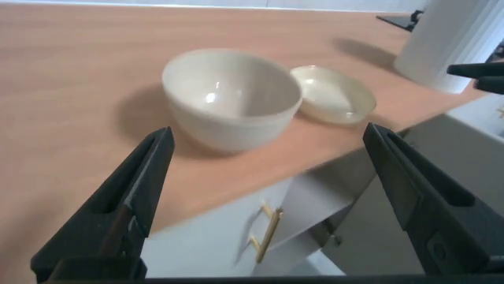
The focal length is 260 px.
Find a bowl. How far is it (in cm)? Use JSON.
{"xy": [232, 96], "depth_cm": 32.8}
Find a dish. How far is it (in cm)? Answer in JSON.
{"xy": [335, 93], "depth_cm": 44.2}
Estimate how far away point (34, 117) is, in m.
0.262
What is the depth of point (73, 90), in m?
0.312
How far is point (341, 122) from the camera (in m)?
0.356
